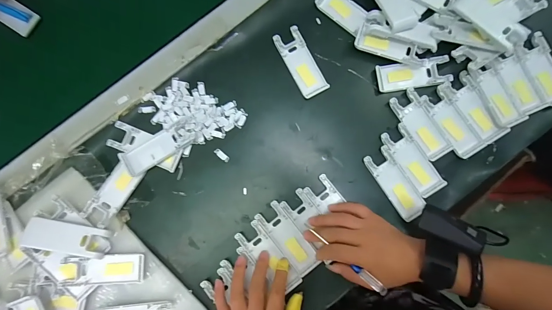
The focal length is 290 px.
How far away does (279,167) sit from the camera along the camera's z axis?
42.4 centimetres

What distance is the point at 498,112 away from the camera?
0.410m

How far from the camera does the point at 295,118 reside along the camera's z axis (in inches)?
16.95

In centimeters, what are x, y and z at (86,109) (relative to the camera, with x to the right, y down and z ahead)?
(-28.1, -6.8, 43.0)

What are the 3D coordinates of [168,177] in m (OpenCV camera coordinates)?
(-0.159, 0.032, 0.425)

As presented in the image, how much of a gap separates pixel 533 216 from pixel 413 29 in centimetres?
108.3

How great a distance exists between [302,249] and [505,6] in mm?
448

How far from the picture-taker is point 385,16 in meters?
0.405

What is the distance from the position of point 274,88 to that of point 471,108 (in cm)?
28.5

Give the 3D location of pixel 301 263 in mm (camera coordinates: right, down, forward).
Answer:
(36, 153, 406)

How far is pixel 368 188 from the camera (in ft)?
1.363

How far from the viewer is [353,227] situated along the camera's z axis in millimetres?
381

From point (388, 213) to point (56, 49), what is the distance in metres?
1.059

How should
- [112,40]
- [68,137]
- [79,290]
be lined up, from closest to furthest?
[79,290], [68,137], [112,40]

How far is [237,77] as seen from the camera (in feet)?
1.427

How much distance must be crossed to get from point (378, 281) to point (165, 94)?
0.390 m

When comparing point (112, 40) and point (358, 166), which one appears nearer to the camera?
point (358, 166)

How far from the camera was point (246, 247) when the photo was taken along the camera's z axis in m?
0.410

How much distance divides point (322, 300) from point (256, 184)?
0.186 m

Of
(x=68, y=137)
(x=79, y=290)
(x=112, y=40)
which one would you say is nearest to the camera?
(x=79, y=290)

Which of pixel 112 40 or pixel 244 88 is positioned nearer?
pixel 244 88

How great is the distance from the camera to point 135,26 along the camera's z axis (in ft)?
3.446
